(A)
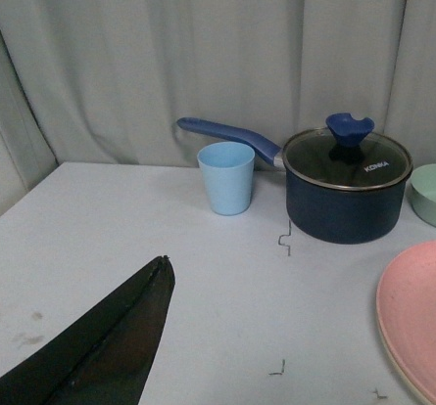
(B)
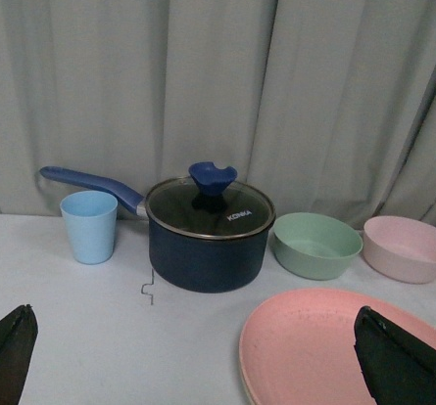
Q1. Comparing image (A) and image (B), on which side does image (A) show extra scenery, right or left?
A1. left

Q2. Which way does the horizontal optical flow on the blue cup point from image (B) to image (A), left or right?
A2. right

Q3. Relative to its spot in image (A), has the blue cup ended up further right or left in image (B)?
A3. left

